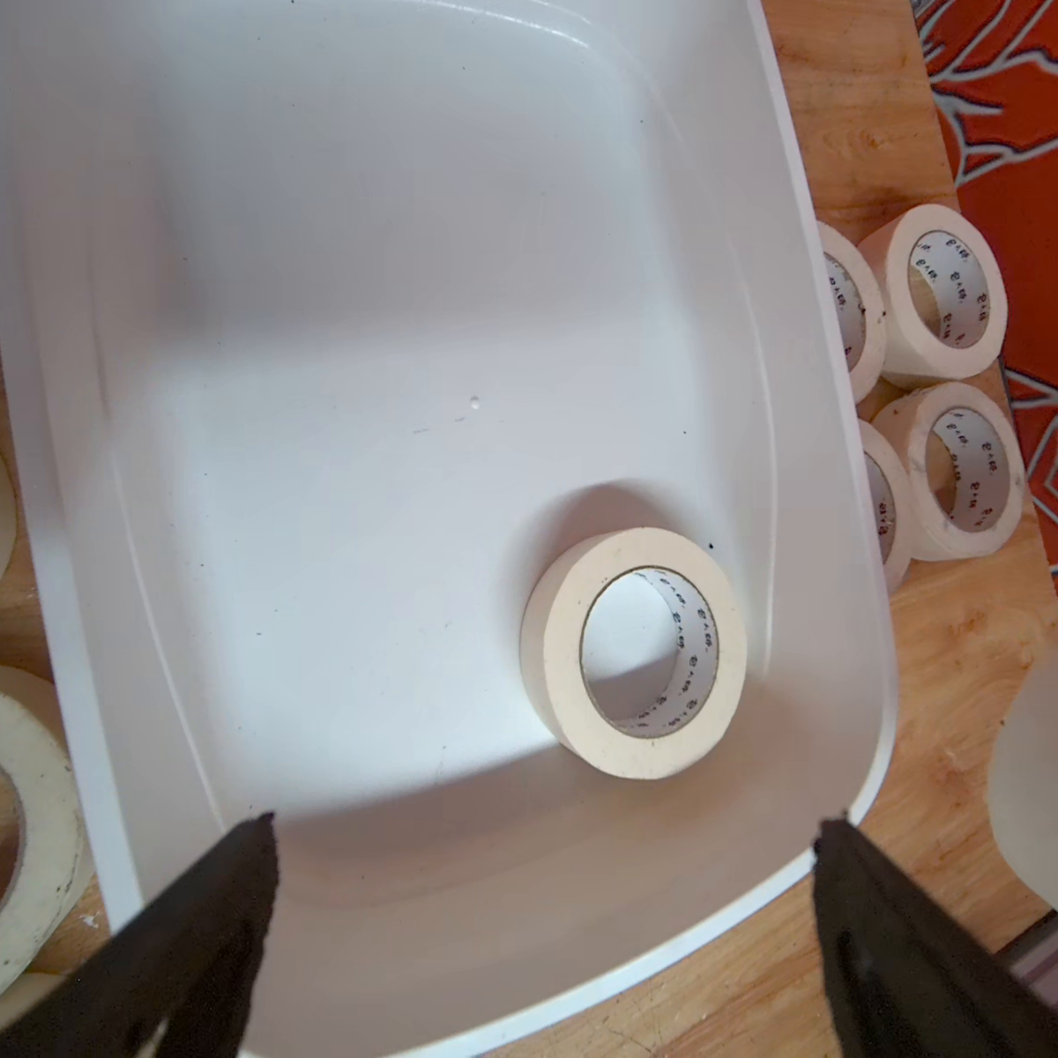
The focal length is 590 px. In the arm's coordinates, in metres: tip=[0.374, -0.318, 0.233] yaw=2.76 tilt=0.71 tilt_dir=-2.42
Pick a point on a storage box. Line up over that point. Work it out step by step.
Storage box: at (366, 368)
Where the gripper would land: (380, 692)
Gap right in the picture ≈ -0.013 m
Gap up in the picture ≈ 0.150 m
Picture right, in the arm's axes = (cos(yaw), sin(yaw)) = (cos(2.76), sin(2.76)) = (-0.928, 0.372)
Picture up, in the arm's axes = (-sin(yaw), cos(yaw)) = (-0.372, -0.928)
Move = gap right * picture right + gap up * picture up = -0.013 * (-0.928, 0.372) + 0.150 * (-0.372, -0.928) = (-0.044, -0.144) m
Target = tip + move = (0.374, -0.318) + (-0.044, -0.144) = (0.330, -0.462) m
Distance to move = sqrt((-0.044)^2 + (-0.144)^2) = 0.151 m
Lined up to begin with (within 0.02 m)? 0.151 >= 0.02, so no
